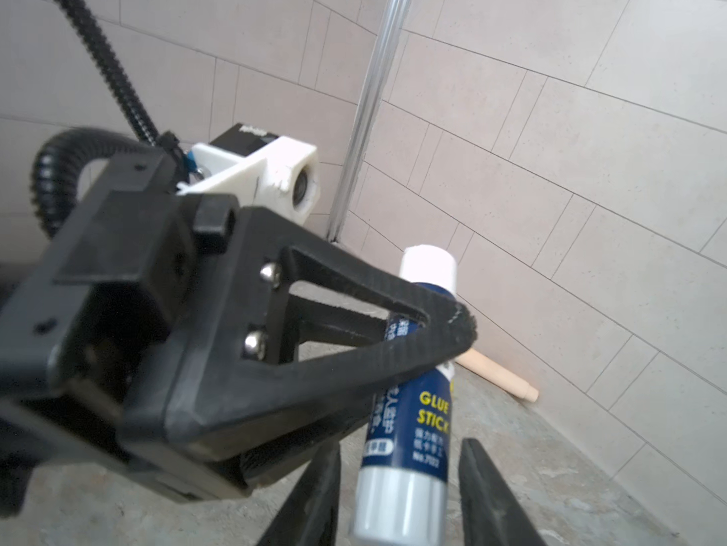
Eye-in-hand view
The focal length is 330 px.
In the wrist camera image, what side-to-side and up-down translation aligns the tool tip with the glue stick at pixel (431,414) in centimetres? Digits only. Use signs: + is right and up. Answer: [+1.2, +1.0]
